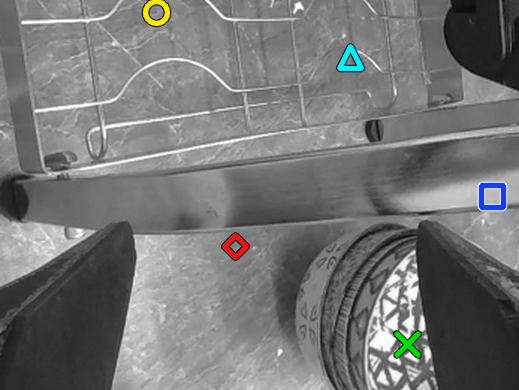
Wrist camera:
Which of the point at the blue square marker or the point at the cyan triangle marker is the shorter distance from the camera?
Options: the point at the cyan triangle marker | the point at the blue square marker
the point at the blue square marker

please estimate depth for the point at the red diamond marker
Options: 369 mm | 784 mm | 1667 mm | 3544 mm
369 mm

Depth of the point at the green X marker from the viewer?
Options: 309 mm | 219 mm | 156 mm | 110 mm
309 mm

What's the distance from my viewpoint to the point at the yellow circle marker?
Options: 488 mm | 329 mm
329 mm

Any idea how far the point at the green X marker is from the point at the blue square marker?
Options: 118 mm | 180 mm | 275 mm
180 mm

